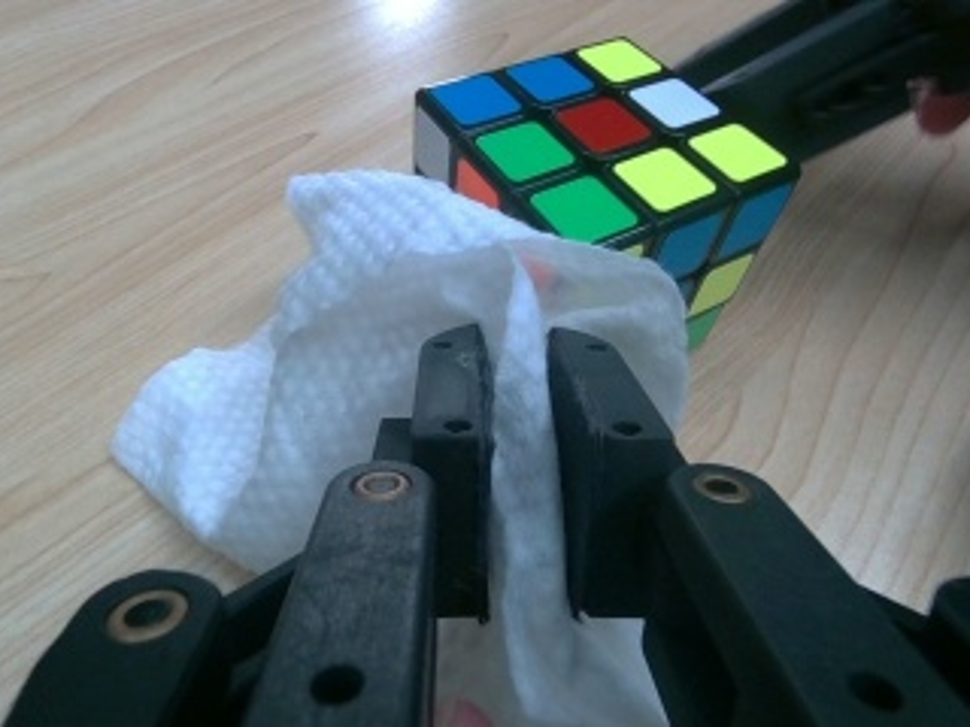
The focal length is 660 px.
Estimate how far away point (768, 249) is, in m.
0.19
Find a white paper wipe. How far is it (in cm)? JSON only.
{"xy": [516, 274], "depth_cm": 8.8}
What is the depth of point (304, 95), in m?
0.23
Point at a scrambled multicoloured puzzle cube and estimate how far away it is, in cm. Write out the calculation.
Pixel: (574, 137)
Edges: (478, 77), (754, 253)
Size in the image = √((754 − 478)² + (253 − 77)²) = 327 px
Real size ≈ 6.7 cm
Distance = focal length × real size / size in the image = 660 × 6.7 / 327 = 13.5 cm
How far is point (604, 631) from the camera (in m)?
0.08
